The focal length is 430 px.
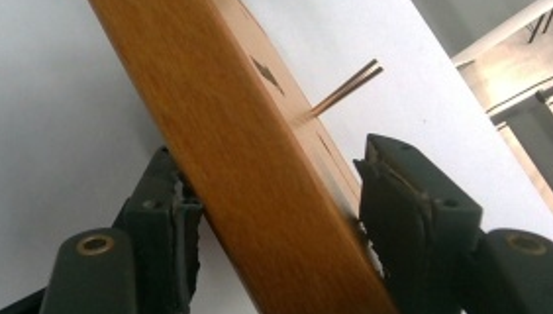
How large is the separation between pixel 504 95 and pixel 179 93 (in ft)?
8.844

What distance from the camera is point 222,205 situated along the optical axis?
0.253 ft

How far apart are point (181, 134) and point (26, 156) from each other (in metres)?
0.103

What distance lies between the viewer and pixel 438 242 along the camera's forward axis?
0.246 feet

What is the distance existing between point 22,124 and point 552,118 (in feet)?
5.556

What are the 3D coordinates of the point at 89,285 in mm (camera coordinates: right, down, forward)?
(-27, 18, 59)

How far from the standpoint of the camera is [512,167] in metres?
0.426

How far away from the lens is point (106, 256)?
0.065 m

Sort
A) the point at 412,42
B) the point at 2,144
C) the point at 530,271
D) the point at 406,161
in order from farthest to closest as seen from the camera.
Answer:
the point at 412,42 → the point at 2,144 → the point at 406,161 → the point at 530,271

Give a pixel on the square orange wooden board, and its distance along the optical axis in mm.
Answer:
(244, 157), 77 mm

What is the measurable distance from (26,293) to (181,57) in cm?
10.4

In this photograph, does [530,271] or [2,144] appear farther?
[2,144]

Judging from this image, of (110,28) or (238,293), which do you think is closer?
(110,28)

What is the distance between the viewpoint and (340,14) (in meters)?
0.347

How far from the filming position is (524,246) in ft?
0.233

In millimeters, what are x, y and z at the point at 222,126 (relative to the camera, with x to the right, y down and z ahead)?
(-10, -6, 77)

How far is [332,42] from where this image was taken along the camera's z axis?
0.322 m

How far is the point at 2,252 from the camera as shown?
132 millimetres
